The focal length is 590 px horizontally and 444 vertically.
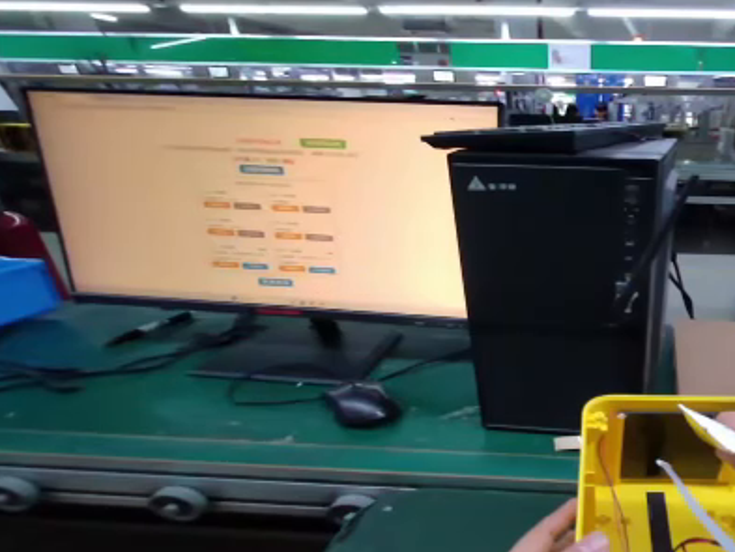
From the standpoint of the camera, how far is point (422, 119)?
26.36 inches

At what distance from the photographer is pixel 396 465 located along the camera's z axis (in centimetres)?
58.4

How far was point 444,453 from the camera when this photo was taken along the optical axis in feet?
1.908

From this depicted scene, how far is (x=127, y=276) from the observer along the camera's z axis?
89.3 cm

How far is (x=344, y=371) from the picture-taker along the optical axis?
804 millimetres

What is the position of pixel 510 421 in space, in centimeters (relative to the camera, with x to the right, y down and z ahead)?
(13.2, 19.3, 57.2)

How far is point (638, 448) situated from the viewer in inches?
17.91

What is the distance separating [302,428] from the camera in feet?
2.214

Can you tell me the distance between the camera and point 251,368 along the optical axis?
0.851m

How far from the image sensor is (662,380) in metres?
0.621
